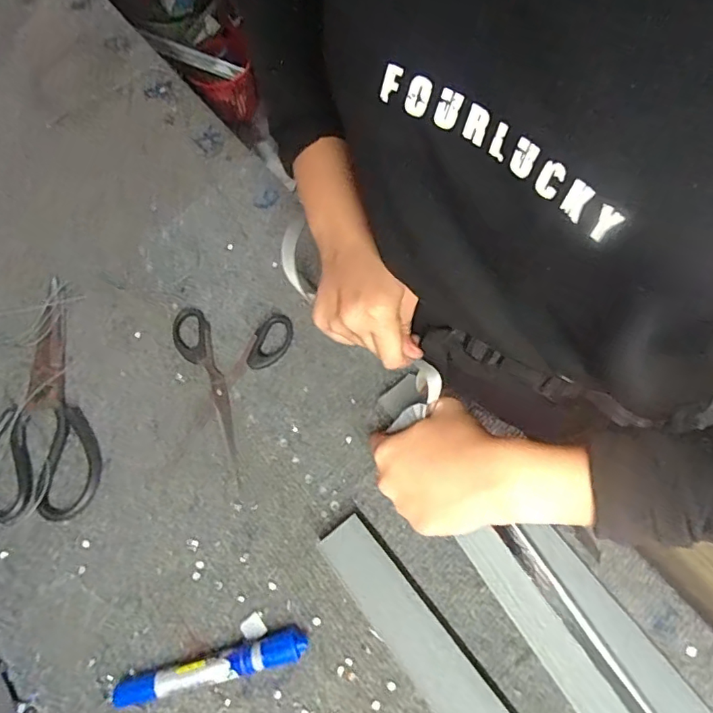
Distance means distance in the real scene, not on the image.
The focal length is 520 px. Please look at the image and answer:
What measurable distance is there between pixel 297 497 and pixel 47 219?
0.391 m

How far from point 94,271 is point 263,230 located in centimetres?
16.8

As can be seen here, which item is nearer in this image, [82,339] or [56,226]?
[82,339]

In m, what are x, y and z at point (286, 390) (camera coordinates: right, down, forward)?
(-0.061, 0.029, 0.457)

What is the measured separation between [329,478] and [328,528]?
3.9 cm

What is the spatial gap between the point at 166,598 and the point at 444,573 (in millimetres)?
214

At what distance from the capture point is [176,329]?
48.6 centimetres

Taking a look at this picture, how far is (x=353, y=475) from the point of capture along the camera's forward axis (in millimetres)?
428

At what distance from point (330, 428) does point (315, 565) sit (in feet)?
0.353

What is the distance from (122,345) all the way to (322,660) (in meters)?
0.318

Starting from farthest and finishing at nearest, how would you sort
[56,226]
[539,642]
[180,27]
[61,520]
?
[180,27] > [56,226] > [61,520] > [539,642]

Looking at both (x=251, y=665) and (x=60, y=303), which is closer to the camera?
(x=251, y=665)

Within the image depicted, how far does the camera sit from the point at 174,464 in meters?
0.438

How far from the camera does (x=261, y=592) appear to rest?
0.401 meters

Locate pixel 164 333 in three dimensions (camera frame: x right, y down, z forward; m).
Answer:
(-0.179, -0.022, 0.487)

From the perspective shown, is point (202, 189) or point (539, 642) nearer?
point (539, 642)

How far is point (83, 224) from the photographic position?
0.533m

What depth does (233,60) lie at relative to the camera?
1.646 meters

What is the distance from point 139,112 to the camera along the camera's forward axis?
23.27 inches

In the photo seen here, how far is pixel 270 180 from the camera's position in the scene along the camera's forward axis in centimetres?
53.8

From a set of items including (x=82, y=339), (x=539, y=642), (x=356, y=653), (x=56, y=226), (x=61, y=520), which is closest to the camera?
(x=539, y=642)

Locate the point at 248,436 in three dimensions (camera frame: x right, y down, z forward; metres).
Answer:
(-0.092, 0.068, 0.445)

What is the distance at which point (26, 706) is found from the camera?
14.93 inches
